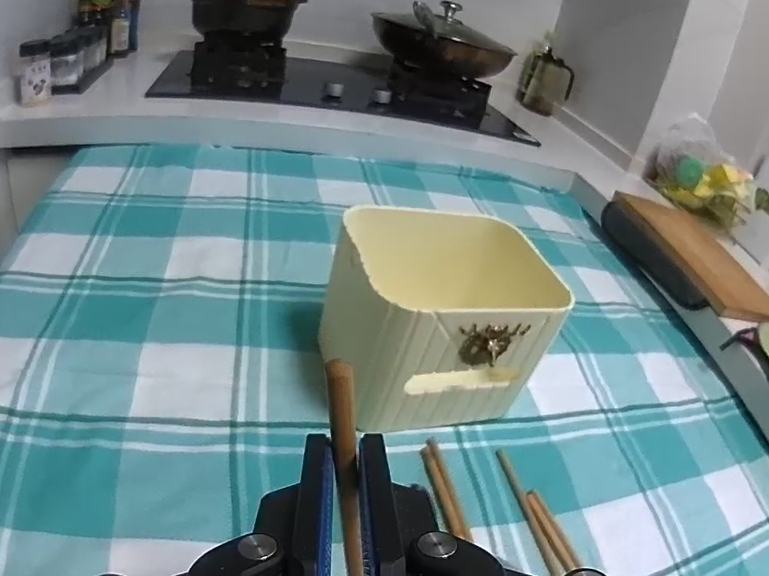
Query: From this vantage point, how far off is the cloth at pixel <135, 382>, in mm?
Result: 354 millimetres.
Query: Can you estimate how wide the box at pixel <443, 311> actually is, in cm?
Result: 17.7 centimetres.
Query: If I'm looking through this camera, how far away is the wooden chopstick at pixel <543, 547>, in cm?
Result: 30.6 centimetres.
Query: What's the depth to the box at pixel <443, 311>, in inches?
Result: 11.4 inches.
